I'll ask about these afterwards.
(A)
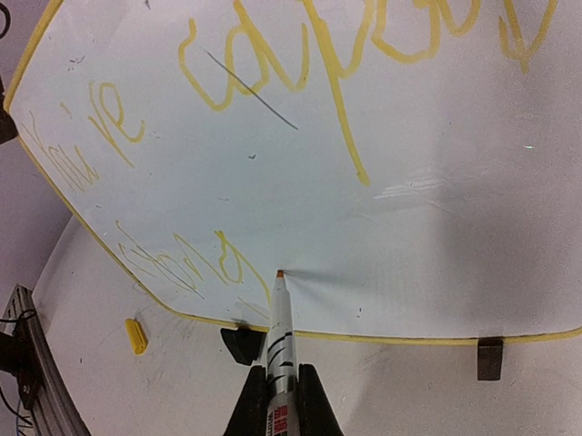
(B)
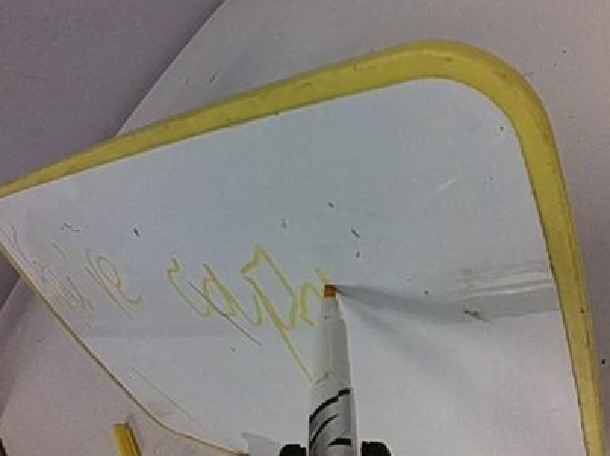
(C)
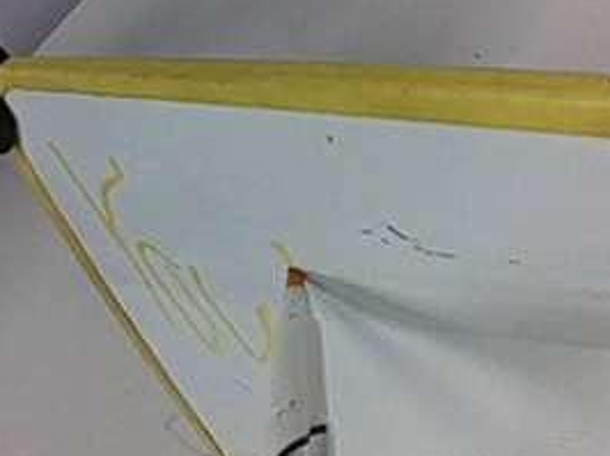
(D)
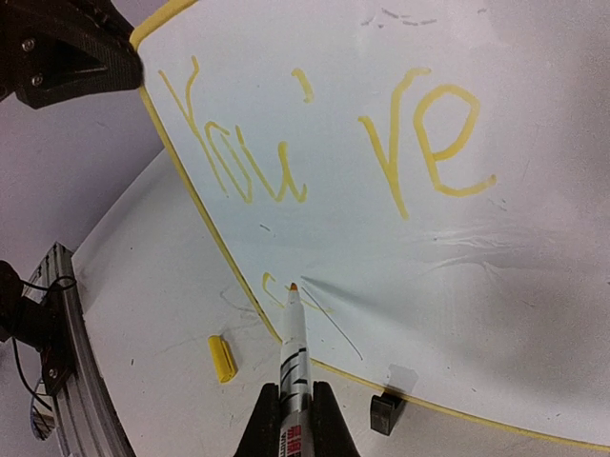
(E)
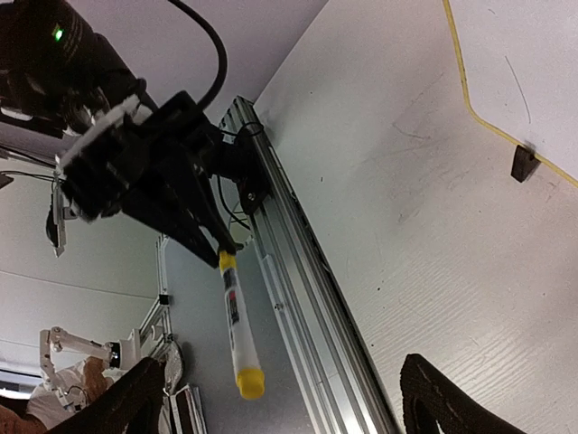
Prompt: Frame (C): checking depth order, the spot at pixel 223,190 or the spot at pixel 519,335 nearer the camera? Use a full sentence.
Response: Between the spot at pixel 223,190 and the spot at pixel 519,335, the one that comes first in depth is the spot at pixel 519,335.

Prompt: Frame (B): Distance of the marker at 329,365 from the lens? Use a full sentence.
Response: From where the picture was taken, the marker at 329,365 is about 11.3 cm away.

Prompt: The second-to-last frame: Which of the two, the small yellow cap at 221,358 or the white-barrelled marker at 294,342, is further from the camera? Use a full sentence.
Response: Depth comparison of the small yellow cap at 221,358 and the white-barrelled marker at 294,342: the farther is the small yellow cap.

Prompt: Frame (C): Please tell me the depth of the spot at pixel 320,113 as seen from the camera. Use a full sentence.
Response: The photo places the spot at pixel 320,113 at a depth of 10.6 cm.

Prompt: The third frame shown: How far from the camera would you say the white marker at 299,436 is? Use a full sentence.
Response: Looking through the camera, the white marker at 299,436 is about 10.7 cm away.

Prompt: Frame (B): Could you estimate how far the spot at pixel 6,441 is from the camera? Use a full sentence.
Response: The depth at the spot at pixel 6,441 is 49.5 cm.

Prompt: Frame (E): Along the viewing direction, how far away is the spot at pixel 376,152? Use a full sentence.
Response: Relative to the camera, the spot at pixel 376,152 sits at a depth of 36.2 cm.

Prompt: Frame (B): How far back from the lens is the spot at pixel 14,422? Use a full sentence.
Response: Along the camera's viewing axis, the spot at pixel 14,422 is 50.8 cm out.

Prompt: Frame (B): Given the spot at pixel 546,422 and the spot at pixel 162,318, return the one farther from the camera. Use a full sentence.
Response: Of the two, the spot at pixel 546,422 and the spot at pixel 162,318, the farther is the spot at pixel 162,318.

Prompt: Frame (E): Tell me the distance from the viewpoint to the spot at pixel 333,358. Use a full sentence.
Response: From the lens, the spot at pixel 333,358 is about 33.4 cm away.

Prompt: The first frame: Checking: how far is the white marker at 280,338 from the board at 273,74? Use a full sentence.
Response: In the real scene, the white marker at 280,338 and the board at 273,74 are separated by 8.4 cm, point to point.

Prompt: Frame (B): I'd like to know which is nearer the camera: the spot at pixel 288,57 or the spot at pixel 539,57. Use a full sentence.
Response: Comparing the spot at pixel 288,57 and the spot at pixel 539,57, the smaller distance from the camera belongs to the spot at pixel 539,57.

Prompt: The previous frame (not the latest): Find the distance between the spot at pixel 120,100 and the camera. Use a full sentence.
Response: Relative to the camera, the spot at pixel 120,100 sits at a depth of 48.4 cm.

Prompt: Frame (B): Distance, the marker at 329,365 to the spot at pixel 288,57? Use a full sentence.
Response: The Euclidean distance from the marker at 329,365 to the spot at pixel 288,57 measures 50.7 cm.

